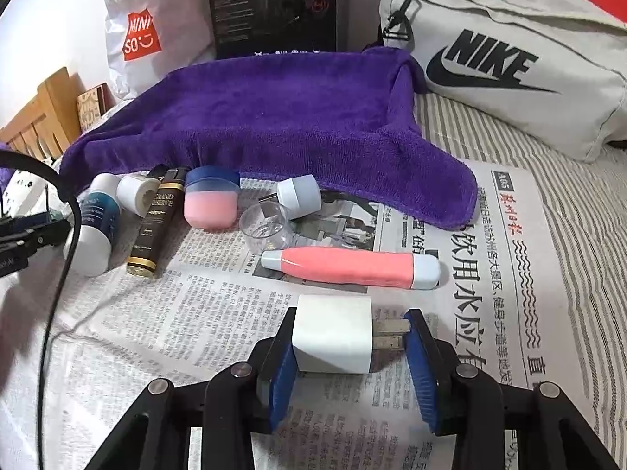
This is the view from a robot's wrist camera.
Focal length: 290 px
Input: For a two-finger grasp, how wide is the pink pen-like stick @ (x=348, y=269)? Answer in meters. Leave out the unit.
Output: 0.017
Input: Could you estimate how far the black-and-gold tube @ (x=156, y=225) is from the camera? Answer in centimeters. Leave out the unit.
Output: 14.4
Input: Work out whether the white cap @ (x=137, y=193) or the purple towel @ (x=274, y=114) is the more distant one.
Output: purple towel
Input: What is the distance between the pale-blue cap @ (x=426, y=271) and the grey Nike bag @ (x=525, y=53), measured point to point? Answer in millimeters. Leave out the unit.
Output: 240
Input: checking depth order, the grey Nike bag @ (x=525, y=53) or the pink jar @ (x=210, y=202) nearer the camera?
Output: pink jar
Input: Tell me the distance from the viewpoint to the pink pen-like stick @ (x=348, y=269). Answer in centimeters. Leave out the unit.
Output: 13.6
